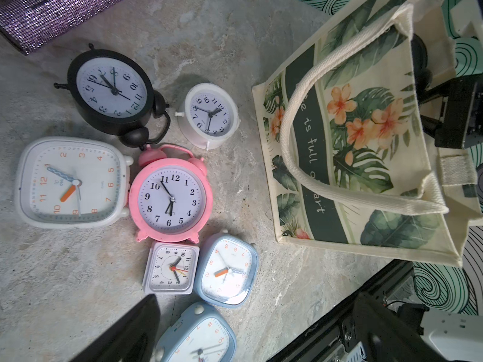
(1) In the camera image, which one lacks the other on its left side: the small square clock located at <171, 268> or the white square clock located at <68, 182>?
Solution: the white square clock
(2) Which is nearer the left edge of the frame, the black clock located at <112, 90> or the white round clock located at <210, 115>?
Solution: the black clock
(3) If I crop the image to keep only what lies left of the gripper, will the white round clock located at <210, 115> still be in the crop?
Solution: yes
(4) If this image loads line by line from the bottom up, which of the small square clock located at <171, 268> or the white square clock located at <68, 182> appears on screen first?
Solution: the small square clock
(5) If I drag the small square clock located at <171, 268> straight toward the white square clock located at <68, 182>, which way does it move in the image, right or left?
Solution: left
